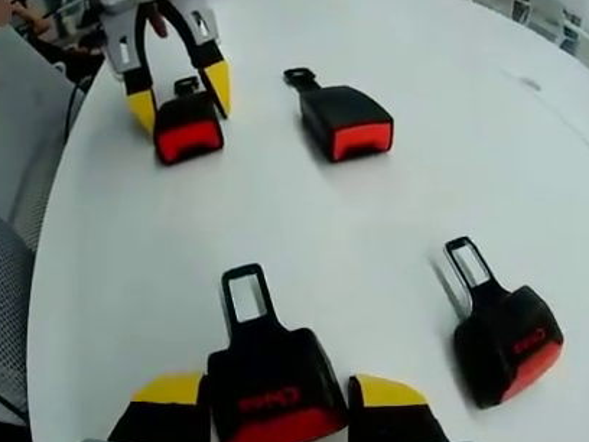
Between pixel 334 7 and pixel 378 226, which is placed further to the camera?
pixel 334 7

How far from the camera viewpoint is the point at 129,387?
122mm

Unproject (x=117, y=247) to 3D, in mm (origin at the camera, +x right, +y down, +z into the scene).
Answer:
(-117, 16, 178)

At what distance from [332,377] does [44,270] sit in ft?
0.69

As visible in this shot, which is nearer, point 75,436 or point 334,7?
point 75,436

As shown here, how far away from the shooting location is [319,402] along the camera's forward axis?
3.80 inches

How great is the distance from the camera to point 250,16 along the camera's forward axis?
533 mm

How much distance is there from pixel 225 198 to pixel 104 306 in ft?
0.34

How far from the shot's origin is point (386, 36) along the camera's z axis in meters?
0.41

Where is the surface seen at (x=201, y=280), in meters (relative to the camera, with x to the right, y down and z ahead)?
(-0.051, 0.033, 0.161)

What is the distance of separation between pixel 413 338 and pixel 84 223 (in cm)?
23.5

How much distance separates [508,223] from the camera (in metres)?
0.18

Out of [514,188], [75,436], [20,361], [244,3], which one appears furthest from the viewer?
[244,3]

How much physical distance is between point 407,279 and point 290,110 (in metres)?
0.18

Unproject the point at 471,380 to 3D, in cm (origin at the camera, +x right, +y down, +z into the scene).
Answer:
(8.9, 7.5, 11.6)

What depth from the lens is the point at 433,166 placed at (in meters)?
0.21

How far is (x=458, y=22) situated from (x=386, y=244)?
73.1 centimetres

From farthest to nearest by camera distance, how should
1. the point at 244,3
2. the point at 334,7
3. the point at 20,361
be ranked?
the point at 244,3 > the point at 334,7 > the point at 20,361

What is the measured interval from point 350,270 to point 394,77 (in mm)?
256

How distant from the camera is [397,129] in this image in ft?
0.79

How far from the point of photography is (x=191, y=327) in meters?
0.14

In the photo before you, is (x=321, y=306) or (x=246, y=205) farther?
(x=246, y=205)

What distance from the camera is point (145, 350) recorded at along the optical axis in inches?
5.33
